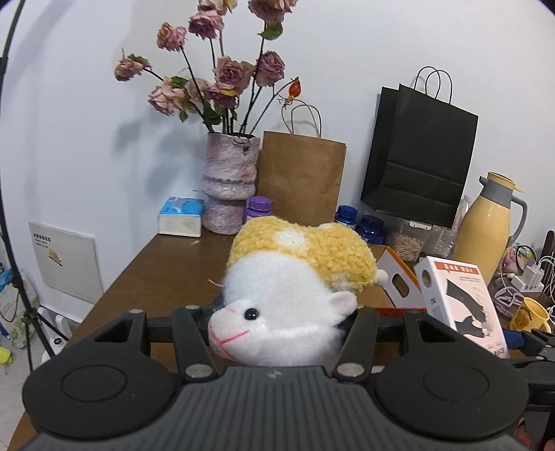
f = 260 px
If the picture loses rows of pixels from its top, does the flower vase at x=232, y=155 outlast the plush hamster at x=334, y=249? no
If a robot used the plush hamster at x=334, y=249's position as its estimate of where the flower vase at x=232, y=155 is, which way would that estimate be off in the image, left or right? right
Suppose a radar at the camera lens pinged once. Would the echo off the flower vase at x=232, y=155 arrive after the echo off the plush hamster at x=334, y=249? yes
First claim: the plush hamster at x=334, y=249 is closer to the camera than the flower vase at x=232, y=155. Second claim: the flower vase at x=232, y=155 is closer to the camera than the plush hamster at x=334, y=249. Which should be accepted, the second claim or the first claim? the first claim
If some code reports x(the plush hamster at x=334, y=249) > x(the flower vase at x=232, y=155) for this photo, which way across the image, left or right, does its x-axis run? right
